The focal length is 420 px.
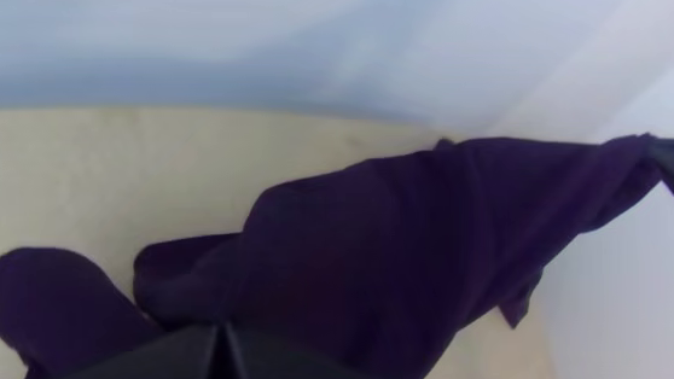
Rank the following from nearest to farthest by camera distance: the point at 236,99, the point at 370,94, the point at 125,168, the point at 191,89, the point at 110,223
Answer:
1. the point at 110,223
2. the point at 125,168
3. the point at 191,89
4. the point at 236,99
5. the point at 370,94

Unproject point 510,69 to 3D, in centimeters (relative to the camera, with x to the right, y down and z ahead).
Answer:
(36.5, -24.1, 77.6)

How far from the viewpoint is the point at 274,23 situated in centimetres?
44.1

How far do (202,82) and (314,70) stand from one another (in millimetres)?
155

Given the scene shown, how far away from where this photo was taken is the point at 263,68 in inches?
19.58

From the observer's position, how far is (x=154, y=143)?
1.293 ft

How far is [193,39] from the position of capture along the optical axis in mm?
407

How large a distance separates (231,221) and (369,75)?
329mm

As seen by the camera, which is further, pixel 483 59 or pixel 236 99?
pixel 483 59

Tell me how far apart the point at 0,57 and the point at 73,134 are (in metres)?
0.113

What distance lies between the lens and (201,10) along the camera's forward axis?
0.379 m

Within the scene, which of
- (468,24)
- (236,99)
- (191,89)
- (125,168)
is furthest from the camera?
(468,24)

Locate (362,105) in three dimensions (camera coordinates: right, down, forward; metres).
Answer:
(0.046, -0.136, 0.674)

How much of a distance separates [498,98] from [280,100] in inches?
21.54

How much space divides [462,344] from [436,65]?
0.427 m

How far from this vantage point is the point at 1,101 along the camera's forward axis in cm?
32.7

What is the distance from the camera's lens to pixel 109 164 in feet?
1.156

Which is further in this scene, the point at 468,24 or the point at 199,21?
the point at 468,24

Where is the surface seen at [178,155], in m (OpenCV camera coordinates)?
(-0.160, -0.037, 0.402)

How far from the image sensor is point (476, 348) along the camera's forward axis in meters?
0.512

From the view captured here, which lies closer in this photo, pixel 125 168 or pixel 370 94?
pixel 125 168

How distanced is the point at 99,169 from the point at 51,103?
4.66 inches

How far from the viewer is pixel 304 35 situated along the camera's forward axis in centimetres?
48.0
